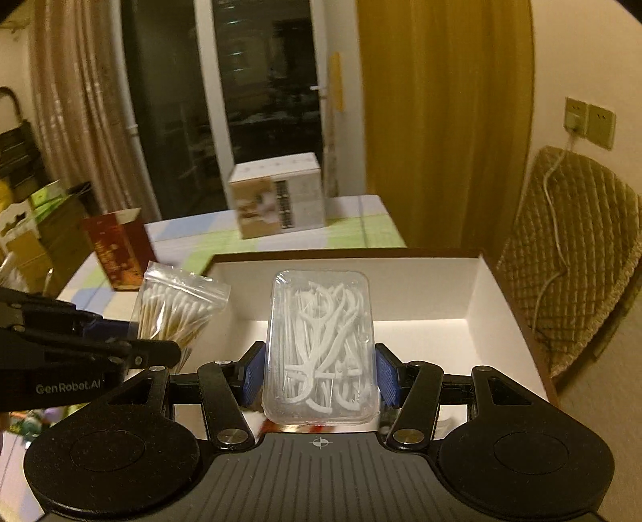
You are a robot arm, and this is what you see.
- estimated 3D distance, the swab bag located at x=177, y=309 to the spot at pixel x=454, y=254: 31.0 centimeters
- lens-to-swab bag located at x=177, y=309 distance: 18.8 centimeters
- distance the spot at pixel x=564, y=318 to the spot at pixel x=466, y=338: 40.9 centimeters
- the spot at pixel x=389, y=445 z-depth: 5.7 centimeters
